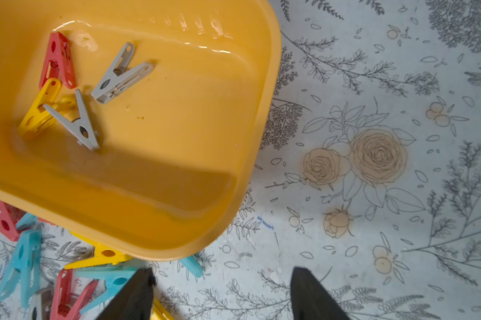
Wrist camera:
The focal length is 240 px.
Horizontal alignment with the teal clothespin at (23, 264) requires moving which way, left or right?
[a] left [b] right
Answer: a
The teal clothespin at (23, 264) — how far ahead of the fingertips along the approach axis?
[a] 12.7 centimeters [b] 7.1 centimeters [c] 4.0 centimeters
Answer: b
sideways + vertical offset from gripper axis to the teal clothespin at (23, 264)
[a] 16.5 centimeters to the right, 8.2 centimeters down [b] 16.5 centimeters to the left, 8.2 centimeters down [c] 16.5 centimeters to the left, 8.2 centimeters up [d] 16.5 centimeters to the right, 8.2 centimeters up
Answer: b
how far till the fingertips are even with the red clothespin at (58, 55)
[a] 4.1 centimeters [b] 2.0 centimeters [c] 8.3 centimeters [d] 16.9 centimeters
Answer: d
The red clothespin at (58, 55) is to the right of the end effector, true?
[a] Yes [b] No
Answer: b
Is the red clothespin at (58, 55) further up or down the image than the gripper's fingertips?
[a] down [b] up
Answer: b
